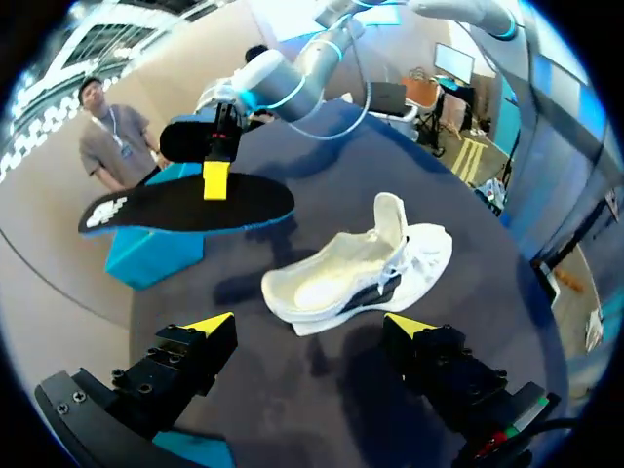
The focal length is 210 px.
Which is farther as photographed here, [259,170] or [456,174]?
[456,174]

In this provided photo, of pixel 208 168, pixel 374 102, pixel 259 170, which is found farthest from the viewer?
pixel 374 102

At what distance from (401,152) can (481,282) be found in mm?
383

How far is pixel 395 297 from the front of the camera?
25.5cm

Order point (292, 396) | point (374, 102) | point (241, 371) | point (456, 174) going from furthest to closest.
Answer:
point (456, 174) → point (374, 102) → point (241, 371) → point (292, 396)

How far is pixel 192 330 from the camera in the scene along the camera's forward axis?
71mm

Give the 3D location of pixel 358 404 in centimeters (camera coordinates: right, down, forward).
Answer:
(6.8, 23.3, 21.6)

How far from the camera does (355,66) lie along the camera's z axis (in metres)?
1.455

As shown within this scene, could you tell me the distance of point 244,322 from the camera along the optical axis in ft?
1.097

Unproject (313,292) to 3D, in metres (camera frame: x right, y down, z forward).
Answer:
(0.004, 0.073, 0.270)

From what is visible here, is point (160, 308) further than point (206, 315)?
Yes

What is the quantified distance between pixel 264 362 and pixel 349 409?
15.3cm

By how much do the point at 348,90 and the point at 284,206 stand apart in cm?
210.3

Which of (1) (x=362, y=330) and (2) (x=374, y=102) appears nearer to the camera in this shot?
(1) (x=362, y=330)

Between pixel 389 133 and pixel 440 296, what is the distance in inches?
20.01

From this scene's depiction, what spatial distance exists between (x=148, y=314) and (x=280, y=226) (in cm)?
43.5

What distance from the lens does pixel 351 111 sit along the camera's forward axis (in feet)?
2.317

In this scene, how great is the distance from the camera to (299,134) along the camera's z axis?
68.0 centimetres

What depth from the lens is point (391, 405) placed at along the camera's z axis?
7.91 inches

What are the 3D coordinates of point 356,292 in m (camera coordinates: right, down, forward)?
(0.053, 0.062, 0.228)

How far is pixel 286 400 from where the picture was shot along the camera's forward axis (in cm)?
24.1

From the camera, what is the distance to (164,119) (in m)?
1.734

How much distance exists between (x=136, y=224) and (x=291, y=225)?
1.059 ft
